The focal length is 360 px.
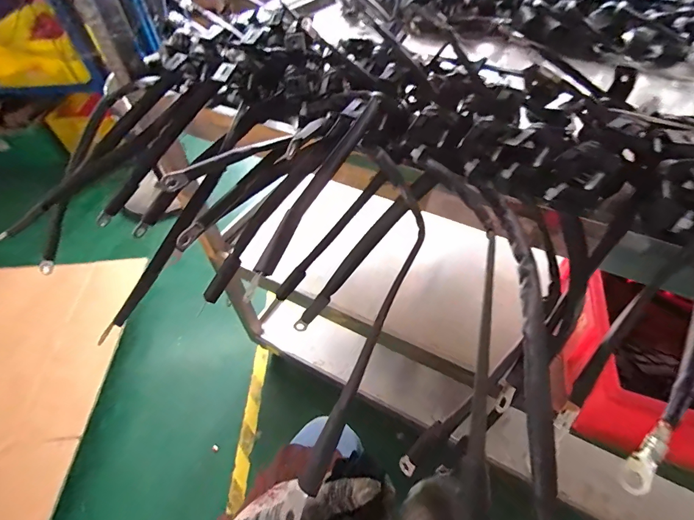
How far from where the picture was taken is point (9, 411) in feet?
3.642

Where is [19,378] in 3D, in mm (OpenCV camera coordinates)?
(-989, 358, 1173)

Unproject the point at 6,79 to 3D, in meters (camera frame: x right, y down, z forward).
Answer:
(-1.473, -0.788, 1.626)

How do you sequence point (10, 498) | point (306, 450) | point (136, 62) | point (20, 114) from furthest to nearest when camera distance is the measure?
1. point (20, 114)
2. point (10, 498)
3. point (136, 62)
4. point (306, 450)

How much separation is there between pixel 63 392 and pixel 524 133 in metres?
1.328

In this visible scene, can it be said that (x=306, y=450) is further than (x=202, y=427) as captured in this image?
No

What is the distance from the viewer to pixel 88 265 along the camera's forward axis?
1420 millimetres

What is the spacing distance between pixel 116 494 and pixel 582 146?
52.13 inches

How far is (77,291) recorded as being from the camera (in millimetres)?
1313

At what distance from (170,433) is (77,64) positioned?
142.0 centimetres

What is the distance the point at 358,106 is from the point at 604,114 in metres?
0.258

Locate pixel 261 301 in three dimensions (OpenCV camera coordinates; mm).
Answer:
(-280, 135, 1220)

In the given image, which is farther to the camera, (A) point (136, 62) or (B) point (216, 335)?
(B) point (216, 335)

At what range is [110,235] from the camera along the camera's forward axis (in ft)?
4.906

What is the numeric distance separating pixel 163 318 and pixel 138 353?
130 mm

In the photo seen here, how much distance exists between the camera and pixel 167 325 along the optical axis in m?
1.258

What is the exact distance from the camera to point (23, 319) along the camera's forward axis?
50.97 inches

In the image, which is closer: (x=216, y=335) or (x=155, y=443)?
(x=155, y=443)

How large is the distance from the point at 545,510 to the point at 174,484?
1.130 metres

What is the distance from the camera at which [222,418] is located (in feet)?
3.822

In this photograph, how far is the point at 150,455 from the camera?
1098mm

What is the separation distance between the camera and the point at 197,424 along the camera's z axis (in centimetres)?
115.5

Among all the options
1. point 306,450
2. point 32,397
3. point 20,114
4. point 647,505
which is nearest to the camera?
point 306,450
